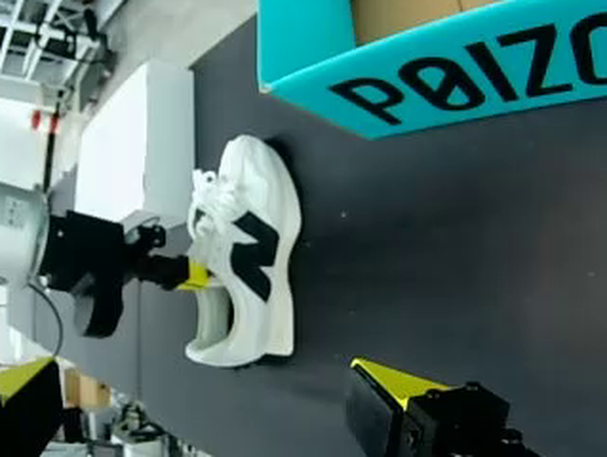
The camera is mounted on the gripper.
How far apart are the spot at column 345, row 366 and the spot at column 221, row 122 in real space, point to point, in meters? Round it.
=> The distance is about 0.42m.
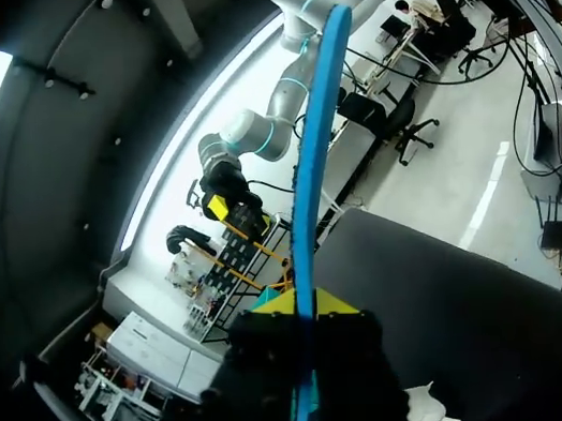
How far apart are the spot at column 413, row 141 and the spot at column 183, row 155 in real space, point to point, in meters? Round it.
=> The distance is about 3.08m.
